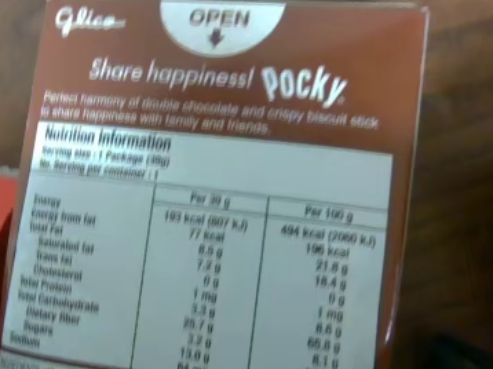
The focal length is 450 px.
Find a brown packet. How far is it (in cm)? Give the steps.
Pixel: (204, 258)
Opposite edges: (18, 202), (403, 245)
Span in the image = sqrt((403 - 18)**2 + (245 - 202)**2) = 387 px
True span ~ 6.8 cm
Distance from the camera = focal length * true span / span in the image = 450 * 6.8 / 387 = 7.9 cm
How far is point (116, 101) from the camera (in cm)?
8.2
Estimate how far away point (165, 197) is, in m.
0.078
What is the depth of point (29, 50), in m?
0.125
